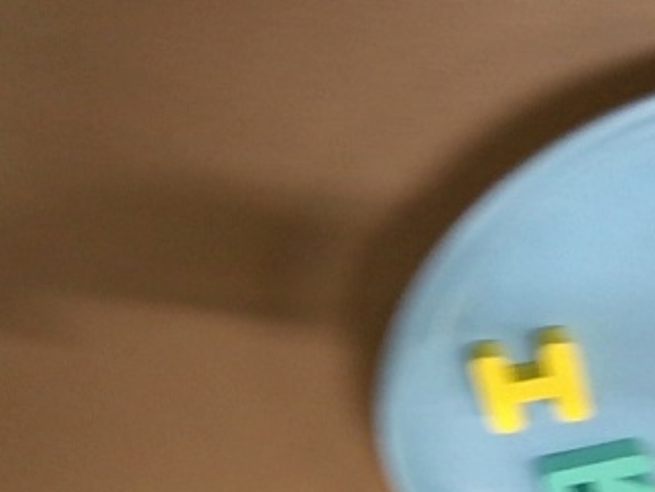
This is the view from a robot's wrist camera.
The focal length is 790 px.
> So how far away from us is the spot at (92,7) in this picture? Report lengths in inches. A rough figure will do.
About 7 in
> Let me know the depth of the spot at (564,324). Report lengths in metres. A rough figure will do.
About 0.23 m
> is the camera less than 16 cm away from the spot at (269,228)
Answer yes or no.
No
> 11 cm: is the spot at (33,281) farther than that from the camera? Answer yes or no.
Yes
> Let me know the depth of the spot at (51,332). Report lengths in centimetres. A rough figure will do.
About 24 cm
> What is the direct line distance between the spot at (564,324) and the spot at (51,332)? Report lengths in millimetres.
About 153 mm
